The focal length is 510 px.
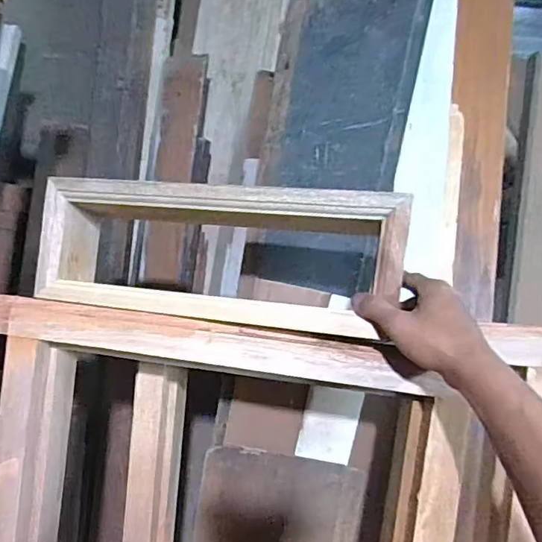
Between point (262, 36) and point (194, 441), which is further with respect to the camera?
point (262, 36)

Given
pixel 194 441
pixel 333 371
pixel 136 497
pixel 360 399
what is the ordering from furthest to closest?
1. pixel 194 441
2. pixel 360 399
3. pixel 136 497
4. pixel 333 371

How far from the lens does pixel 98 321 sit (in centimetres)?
55.7

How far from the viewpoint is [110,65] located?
114.3 centimetres

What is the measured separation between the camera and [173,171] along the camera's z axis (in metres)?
1.108

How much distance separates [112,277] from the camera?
3.634 feet

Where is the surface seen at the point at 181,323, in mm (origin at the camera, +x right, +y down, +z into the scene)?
(-100, 60, 548)

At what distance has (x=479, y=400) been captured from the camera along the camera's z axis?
42.8cm

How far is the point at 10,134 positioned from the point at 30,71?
188mm

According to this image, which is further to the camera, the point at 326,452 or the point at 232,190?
the point at 326,452

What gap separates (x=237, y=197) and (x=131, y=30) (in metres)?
0.758

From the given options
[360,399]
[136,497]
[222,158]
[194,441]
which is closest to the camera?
[136,497]

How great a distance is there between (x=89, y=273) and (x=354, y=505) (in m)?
0.522

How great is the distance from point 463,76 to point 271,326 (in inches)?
24.53

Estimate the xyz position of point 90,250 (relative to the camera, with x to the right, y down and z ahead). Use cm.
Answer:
(-24.7, -2.7, 67.0)

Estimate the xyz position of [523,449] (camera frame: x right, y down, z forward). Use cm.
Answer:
(18.7, 13.6, 39.3)

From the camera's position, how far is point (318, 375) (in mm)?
539

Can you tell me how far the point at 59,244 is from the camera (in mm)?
605

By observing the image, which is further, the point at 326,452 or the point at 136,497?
the point at 326,452

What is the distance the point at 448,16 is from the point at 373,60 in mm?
225

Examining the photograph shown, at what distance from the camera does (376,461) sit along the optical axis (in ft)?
2.504

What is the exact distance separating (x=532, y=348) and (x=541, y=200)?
1.510ft

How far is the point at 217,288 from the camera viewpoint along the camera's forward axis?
1193 millimetres
